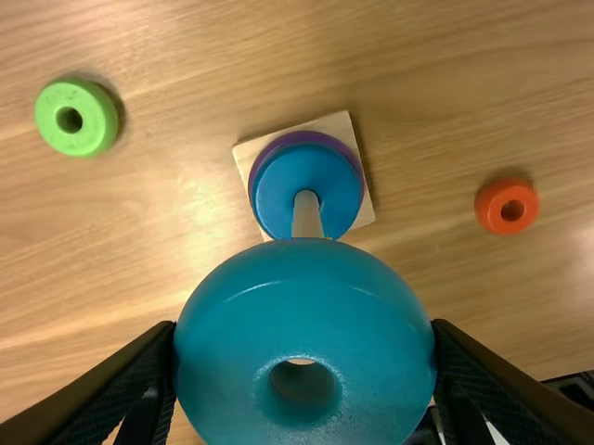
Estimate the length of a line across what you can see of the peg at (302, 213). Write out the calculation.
Real size ≈ 1.2 cm
Edge pixels: (293, 213), (318, 213)
Size in the image = 318 - 293 = 25 px
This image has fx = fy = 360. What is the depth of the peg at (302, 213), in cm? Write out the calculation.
Distance = focal length * real size / size in the image = 360 * 1.2 / 25 = 17.3 cm
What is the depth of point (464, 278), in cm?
30.6
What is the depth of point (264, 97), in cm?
25.6
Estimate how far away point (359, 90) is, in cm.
25.5
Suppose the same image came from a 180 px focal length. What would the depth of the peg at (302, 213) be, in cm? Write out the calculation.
Distance = focal length * real size / size in the image = 180 * 1.2 / 25 = 8.6 cm
